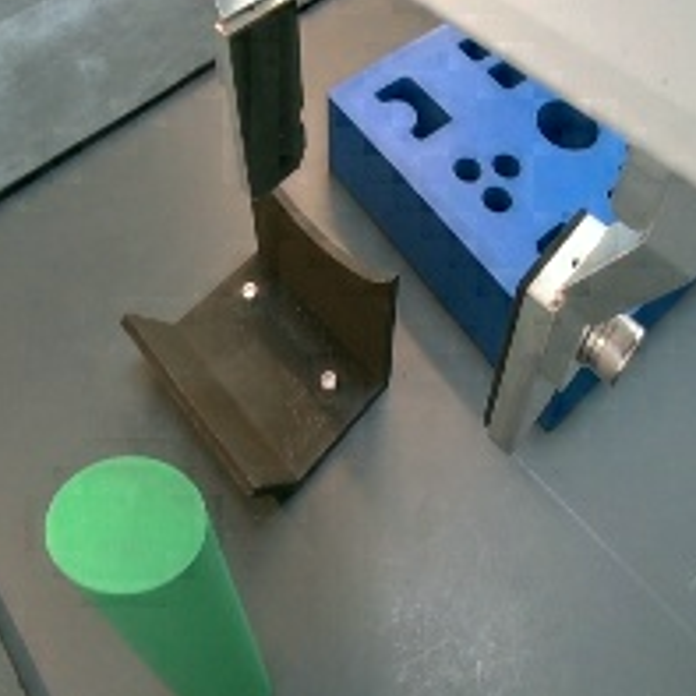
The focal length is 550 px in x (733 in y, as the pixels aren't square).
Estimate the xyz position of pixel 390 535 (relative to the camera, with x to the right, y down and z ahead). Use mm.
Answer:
(23, 77, 300)

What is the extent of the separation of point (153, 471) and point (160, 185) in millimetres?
317

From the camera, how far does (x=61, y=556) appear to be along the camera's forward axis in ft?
0.45

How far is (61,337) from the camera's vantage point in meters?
0.36

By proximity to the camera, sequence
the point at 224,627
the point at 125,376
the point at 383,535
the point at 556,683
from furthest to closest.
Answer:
1. the point at 125,376
2. the point at 383,535
3. the point at 556,683
4. the point at 224,627

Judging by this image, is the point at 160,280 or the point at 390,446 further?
the point at 160,280

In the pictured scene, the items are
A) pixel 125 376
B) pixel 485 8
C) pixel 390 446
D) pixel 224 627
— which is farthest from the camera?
pixel 125 376

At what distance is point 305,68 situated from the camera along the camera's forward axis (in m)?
0.50

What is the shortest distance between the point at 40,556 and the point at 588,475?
30.8cm

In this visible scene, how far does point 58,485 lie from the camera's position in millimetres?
308

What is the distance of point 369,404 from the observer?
335mm

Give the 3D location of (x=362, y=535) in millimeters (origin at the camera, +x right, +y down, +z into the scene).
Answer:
(8, 77, 300)

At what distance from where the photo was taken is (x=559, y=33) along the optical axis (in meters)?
0.07

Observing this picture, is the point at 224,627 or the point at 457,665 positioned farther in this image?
the point at 457,665

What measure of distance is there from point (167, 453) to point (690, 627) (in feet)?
0.96

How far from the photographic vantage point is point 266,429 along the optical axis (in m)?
0.32

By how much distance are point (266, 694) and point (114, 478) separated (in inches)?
5.63

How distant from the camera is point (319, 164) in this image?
1.444ft

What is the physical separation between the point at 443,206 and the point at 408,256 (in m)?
0.05

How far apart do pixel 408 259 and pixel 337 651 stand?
0.21 meters

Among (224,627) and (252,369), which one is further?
(252,369)

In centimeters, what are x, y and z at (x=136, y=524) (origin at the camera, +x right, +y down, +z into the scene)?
(-5.5, 3.4, 14.2)

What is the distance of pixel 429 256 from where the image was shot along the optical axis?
36.7 centimetres
